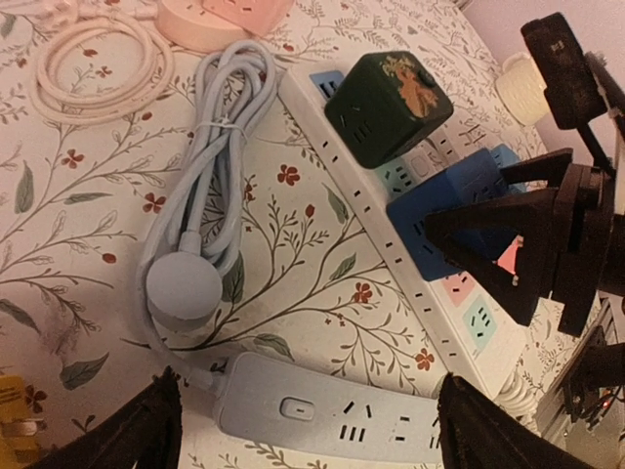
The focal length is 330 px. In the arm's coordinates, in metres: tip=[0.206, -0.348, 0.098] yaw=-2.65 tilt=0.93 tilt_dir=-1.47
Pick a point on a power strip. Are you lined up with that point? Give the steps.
Power strip: at (276, 403)
Where the gripper would land if lowered vertically: (251, 384)
Error right in the image ~ 0.013 m
Error up in the image ~ -0.010 m
Image right, in the arm's axes = (cos(yaw), sin(yaw)) = (cos(-2.65), sin(-2.65)) = (-0.882, -0.472)
Image up, in the arm's axes = (-sin(yaw), cos(yaw)) = (0.472, -0.882)
Move = error right * image right + error up * image up = 0.013 * (-0.882, -0.472) + (-0.010) * (0.472, -0.882) = (-0.016, 0.003) m
New position = tip + move = (0.206, -0.348) + (-0.016, 0.003) = (0.190, -0.345) m
Length of the move = sqrt((-0.016)**2 + 0.003**2) = 0.016 m
Lined up (within 0.02 m)? 0.016 < 0.02, so yes
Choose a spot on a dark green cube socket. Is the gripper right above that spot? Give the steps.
Dark green cube socket: at (389, 103)
Where the gripper would land if lowered vertically: (251, 384)
Error right in the image ~ 0.056 m
Error up in the image ~ 0.149 m
Image right, in the arm's axes = (cos(yaw), sin(yaw)) = (cos(-2.65), sin(-2.65)) = (-0.882, -0.472)
Image up, in the arm's axes = (-sin(yaw), cos(yaw)) = (0.472, -0.882)
Move = error right * image right + error up * image up = 0.056 * (-0.882, -0.472) + 0.149 * (0.472, -0.882) = (0.021, -0.158) m
New position = tip + move = (0.206, -0.348) + (0.021, -0.158) = (0.227, -0.506) m
Length of the move = sqrt(0.021**2 + (-0.158)**2) = 0.159 m
Lined up (within 0.02 m)? 0.159 >= 0.02, so no
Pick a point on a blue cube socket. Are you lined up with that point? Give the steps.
Blue cube socket: at (472, 181)
Where the gripper would land if lowered vertically: (251, 384)
Error right in the image ~ 0.102 m
Error up in the image ~ 0.104 m
Image right, in the arm's axes = (cos(yaw), sin(yaw)) = (cos(-2.65), sin(-2.65)) = (-0.882, -0.472)
Image up, in the arm's axes = (-sin(yaw), cos(yaw)) = (0.472, -0.882)
Move = error right * image right + error up * image up = 0.102 * (-0.882, -0.472) + 0.104 * (0.472, -0.882) = (-0.041, -0.140) m
New position = tip + move = (0.206, -0.348) + (-0.041, -0.140) = (0.165, -0.488) m
Length of the move = sqrt((-0.041)**2 + (-0.140)**2) = 0.146 m
Lined up (within 0.02 m)? 0.146 >= 0.02, so no
